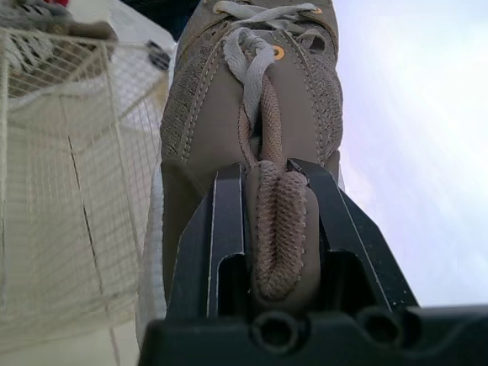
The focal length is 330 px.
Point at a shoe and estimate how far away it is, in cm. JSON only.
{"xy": [255, 100], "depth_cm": 10.3}
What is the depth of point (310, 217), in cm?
6.5
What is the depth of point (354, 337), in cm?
5.0
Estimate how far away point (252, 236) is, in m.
0.065
